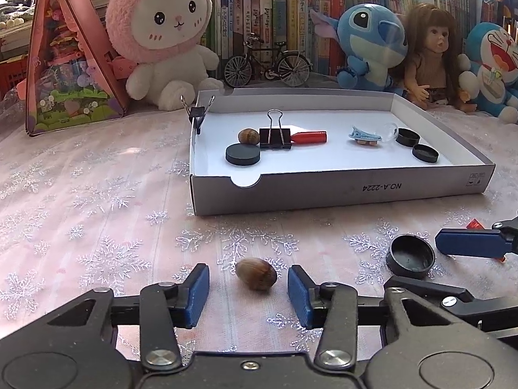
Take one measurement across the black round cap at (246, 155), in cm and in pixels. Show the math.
Actual size ~ 3.3 cm
Opposite edges: (225, 155), (260, 155)
Size in pixels = 260 - 225 = 35 px
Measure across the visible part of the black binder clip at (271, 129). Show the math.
Actual size ~ 3.1 cm
Opposite edges: (259, 129), (289, 129)
Size in pixels = 289 - 259 = 30 px
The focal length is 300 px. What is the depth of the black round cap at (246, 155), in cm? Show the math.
Depth = focal length * actual size / size in pixels = 300 * 3.3 / 35 = 28.3 cm
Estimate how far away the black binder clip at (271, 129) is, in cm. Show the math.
Depth = focal length * actual size / size in pixels = 300 * 3.1 / 30 = 31.0 cm
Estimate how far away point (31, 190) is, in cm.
24.5
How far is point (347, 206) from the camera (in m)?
0.23
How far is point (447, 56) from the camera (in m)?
0.47
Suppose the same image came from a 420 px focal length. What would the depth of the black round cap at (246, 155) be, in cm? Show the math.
Depth = focal length * actual size / size in pixels = 420 * 3.3 / 35 = 39.6 cm
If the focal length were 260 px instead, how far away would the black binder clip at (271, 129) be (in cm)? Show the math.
Depth = focal length * actual size / size in pixels = 260 * 3.1 / 30 = 26.9 cm
